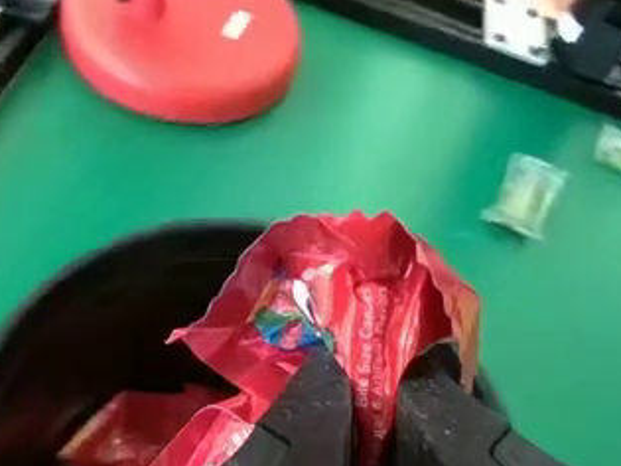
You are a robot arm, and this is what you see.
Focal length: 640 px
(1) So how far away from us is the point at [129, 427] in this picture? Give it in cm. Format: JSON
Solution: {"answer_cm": 21.9}
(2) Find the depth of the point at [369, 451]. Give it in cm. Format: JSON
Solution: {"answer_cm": 9.0}
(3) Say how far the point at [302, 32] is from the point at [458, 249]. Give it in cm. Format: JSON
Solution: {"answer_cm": 19.5}
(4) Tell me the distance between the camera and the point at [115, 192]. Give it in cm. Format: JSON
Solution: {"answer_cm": 33.2}
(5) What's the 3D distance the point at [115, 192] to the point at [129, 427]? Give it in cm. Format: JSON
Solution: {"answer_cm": 14.8}
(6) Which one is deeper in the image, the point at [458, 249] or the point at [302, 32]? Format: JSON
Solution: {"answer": "point at [302, 32]"}
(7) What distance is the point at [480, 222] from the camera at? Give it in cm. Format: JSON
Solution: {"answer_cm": 39.3}
